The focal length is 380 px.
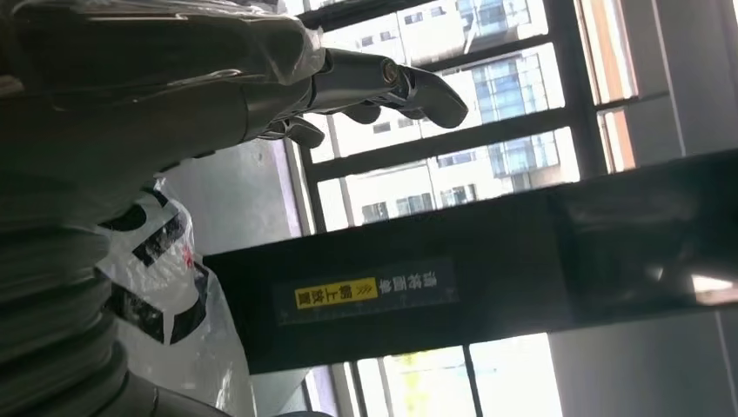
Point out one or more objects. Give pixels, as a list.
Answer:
- package (174, 296)

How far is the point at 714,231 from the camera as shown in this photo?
339 millimetres

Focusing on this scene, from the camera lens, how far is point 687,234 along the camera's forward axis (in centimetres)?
34.2
